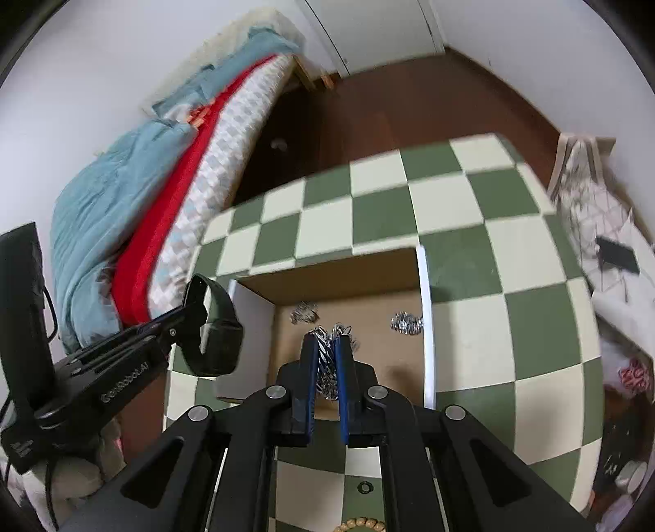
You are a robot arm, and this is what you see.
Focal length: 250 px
Input: which one is more distant the surface at (273,144) or the surface at (326,459)
Output: the surface at (273,144)
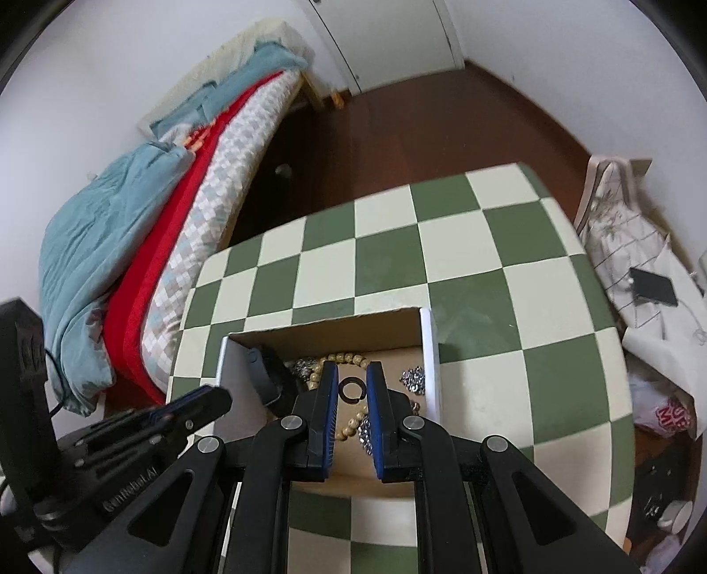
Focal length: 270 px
Input: which one is more distant the surface at (175,383) or the surface at (539,466)
Output: the surface at (175,383)
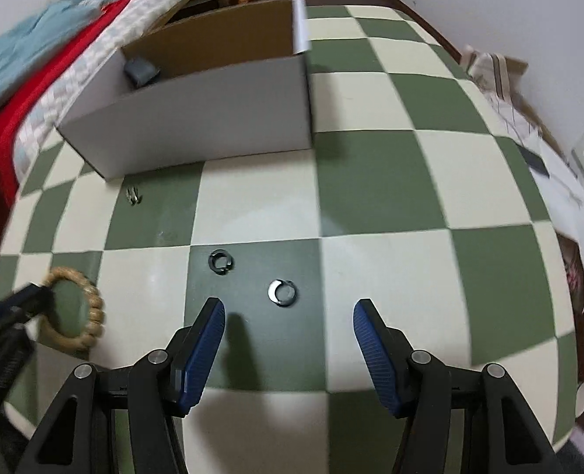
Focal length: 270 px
Input: which one is more distant the surface at (467,158) or the surface at (294,465)
Output: the surface at (467,158)
